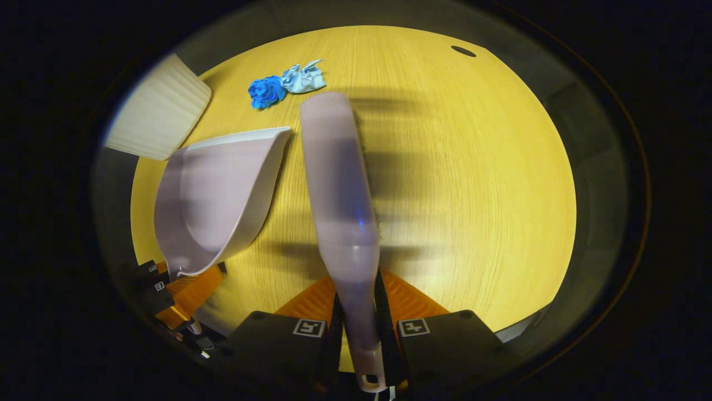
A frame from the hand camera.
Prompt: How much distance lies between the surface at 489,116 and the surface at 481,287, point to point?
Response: 21.7 centimetres or so.

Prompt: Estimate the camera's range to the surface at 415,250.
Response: I'd estimate 13.8 centimetres.

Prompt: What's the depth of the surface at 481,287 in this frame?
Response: 12.8 centimetres.

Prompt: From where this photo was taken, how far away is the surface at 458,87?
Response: I'd say 14.7 centimetres.

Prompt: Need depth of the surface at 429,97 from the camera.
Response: Roughly 14.9 centimetres.

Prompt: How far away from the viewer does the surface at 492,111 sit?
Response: 14.1 centimetres or so.

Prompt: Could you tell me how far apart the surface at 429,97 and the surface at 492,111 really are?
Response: Straight line: 8.8 centimetres.

